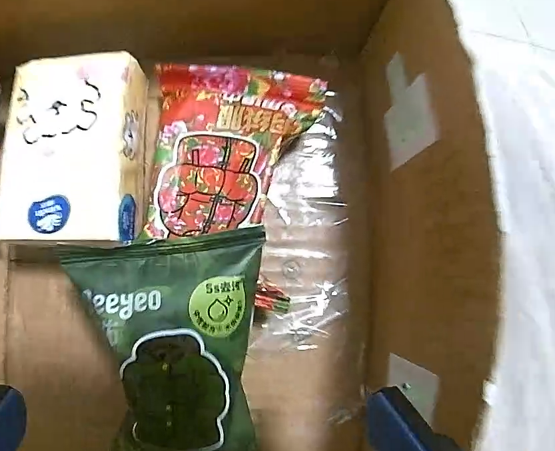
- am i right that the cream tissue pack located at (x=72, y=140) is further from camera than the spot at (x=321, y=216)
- no
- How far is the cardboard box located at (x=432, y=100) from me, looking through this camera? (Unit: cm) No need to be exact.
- 15 cm
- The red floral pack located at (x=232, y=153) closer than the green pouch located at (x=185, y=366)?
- no
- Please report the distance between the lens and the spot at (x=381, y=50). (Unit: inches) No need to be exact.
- 8 in
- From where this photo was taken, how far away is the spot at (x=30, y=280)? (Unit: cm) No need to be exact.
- 20 cm
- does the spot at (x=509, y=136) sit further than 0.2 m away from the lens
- no
